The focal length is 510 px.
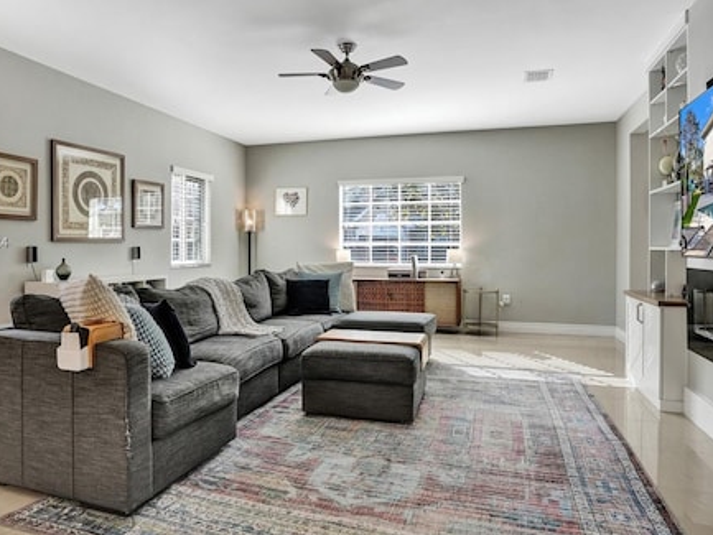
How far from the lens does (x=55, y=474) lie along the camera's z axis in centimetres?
226

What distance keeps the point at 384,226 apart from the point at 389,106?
2.24 meters

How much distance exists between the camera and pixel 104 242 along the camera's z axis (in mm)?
5149

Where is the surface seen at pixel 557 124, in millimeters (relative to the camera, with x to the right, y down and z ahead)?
(2656, -1921, 6896)

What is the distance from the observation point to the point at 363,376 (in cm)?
338

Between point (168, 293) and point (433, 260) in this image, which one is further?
point (433, 260)

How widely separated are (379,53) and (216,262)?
13.7 ft

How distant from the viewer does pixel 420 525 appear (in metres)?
2.17

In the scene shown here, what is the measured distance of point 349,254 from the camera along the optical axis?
309 inches

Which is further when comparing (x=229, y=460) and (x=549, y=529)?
(x=229, y=460)

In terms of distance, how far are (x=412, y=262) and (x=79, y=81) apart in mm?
4696

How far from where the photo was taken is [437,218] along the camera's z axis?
7518mm

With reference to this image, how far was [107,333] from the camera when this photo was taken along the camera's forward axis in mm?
2182

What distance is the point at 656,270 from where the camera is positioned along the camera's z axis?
4456 mm

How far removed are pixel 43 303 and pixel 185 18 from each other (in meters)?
2.29

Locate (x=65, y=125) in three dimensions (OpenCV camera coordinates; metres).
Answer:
(-2.78, -1.35, 4.63)

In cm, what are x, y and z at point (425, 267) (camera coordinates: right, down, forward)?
(98, -1, 748)

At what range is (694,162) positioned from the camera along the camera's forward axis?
333 centimetres

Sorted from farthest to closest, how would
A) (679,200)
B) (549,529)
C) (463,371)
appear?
1. (463,371)
2. (679,200)
3. (549,529)

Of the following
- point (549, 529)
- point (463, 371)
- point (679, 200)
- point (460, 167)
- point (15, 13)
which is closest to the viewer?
point (549, 529)

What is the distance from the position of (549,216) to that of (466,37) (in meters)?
3.69

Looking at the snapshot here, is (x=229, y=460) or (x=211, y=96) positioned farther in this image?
(x=211, y=96)

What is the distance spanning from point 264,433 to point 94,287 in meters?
1.42
